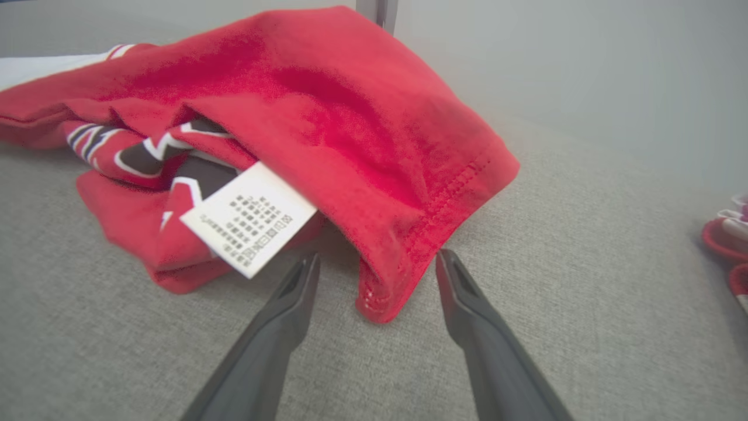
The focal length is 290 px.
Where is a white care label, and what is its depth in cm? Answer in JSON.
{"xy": [250, 224], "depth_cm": 8.6}
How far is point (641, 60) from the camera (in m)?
0.414
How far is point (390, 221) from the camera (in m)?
0.102
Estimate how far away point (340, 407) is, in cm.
10.1
